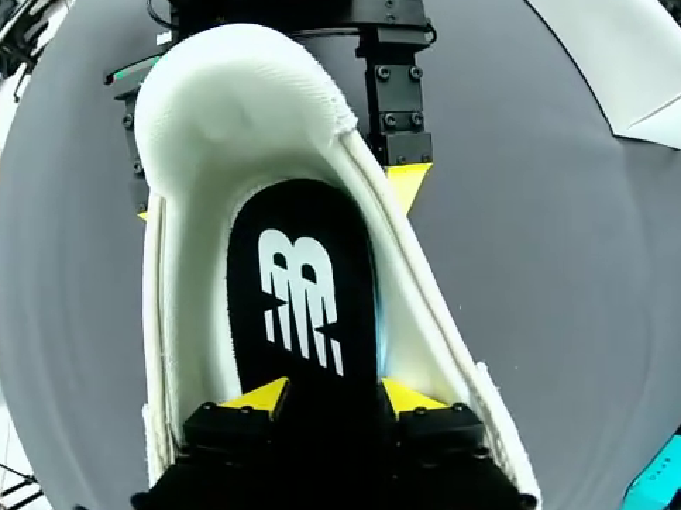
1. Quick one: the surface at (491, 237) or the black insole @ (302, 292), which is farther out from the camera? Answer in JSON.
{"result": "surface at (491, 237)"}
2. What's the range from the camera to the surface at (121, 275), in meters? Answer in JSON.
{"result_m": 0.148}
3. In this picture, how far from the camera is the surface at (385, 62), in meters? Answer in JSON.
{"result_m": 0.101}
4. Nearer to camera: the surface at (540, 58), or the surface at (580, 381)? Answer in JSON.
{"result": "surface at (580, 381)"}
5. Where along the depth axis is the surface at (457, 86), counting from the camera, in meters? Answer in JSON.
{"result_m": 0.170}
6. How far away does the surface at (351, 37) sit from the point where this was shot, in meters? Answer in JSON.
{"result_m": 0.175}
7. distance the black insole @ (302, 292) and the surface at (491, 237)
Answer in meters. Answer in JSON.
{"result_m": 0.116}
